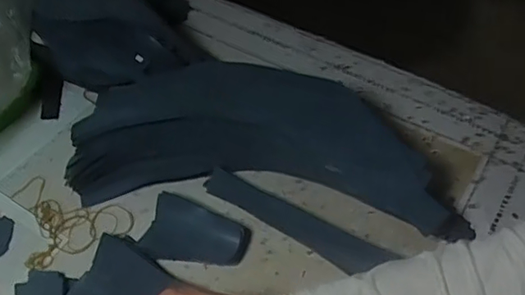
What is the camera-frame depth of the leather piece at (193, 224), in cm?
50.5
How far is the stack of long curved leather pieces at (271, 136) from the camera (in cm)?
53.4
